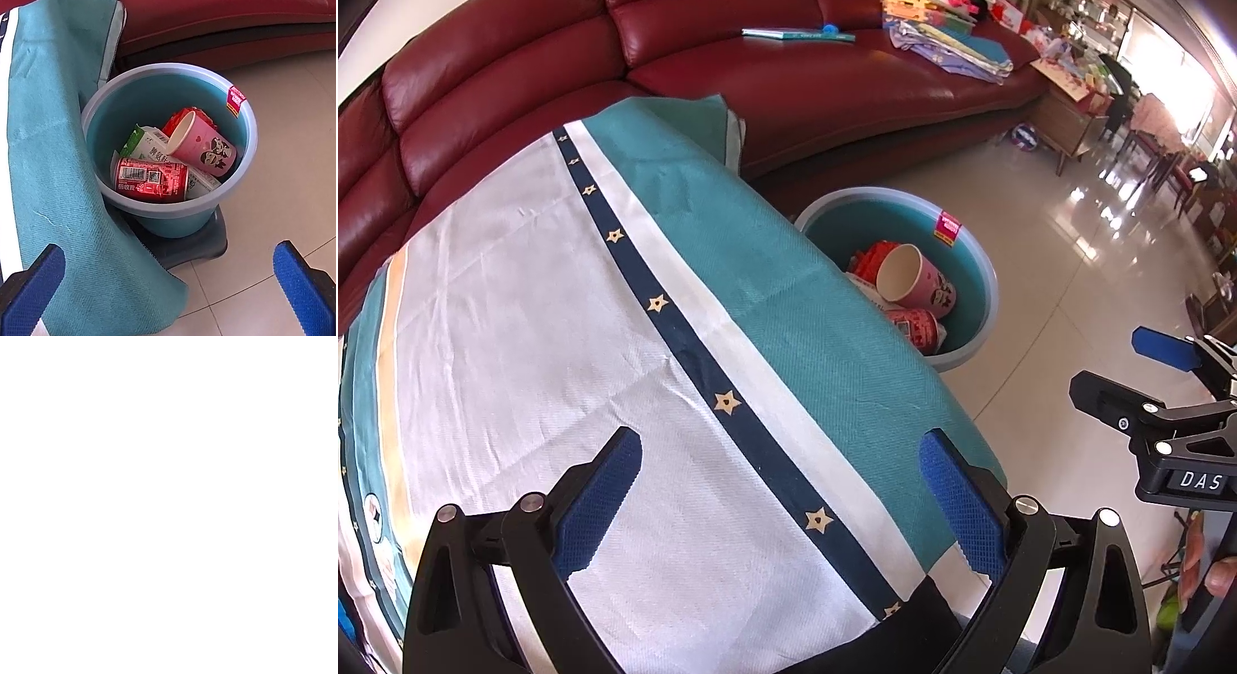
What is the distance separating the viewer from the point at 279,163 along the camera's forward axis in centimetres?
75.4

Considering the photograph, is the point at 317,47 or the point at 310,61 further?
the point at 310,61

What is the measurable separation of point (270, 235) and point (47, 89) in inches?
25.38

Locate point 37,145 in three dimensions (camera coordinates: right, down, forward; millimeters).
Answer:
(-142, -25, 251)

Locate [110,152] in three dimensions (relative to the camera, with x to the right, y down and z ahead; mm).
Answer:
(-96, -26, 421)

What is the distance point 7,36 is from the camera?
382 millimetres

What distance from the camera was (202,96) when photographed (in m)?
0.391

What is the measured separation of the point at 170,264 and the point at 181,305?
0.297m

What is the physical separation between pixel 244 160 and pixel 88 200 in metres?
0.177

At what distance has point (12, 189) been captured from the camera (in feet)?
0.758

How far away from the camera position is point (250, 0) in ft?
1.831

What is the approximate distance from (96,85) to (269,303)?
68.4 cm

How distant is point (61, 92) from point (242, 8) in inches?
21.55

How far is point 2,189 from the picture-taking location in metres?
0.232

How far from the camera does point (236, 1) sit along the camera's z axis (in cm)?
55.3

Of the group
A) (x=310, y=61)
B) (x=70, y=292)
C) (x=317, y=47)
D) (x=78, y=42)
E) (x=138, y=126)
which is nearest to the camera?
(x=70, y=292)

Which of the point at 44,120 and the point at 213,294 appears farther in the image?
the point at 213,294

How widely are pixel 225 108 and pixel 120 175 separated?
18.3 centimetres

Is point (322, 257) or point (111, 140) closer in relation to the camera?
point (111, 140)

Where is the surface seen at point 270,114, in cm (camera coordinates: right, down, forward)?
(35.8, -18.8, 83.6)

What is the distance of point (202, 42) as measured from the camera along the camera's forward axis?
640 millimetres

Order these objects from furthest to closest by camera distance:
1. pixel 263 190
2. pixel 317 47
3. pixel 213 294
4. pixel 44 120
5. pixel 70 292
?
pixel 317 47 > pixel 263 190 > pixel 213 294 > pixel 44 120 > pixel 70 292

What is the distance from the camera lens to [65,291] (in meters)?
0.191
